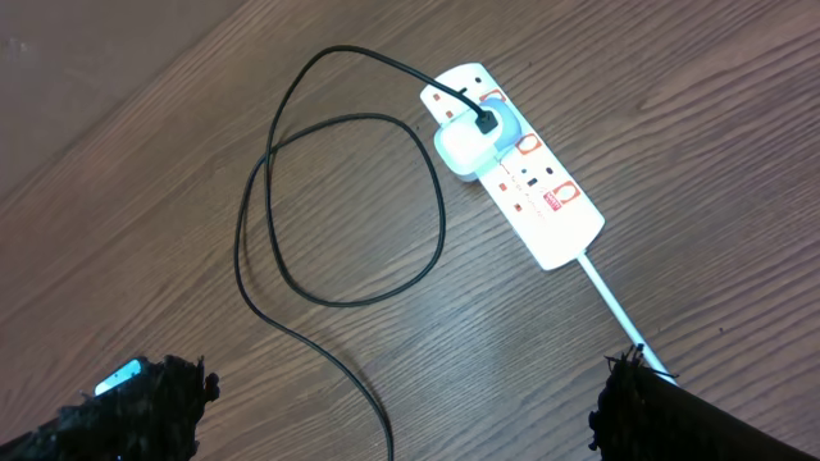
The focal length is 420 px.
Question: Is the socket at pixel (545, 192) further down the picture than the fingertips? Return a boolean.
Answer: False.

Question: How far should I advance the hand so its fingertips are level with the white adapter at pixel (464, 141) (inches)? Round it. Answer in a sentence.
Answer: Moving straight along its axis, the tool tip reaches the level of the white adapter at pixel (464, 141) after 11 in.

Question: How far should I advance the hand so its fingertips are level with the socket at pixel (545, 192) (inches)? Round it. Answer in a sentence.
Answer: Moving straight along its axis, the tool tip reaches the level of the socket at pixel (545, 192) after 10 in.

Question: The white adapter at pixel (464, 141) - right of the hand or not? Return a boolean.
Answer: True

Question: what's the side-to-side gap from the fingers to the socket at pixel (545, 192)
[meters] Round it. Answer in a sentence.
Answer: To line the gripper up with the socket at pixel (545, 192), it needs to move 0.12 m to the right.

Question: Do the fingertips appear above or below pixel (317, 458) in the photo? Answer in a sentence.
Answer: The fingertips appear above pixel (317, 458) in the photo.

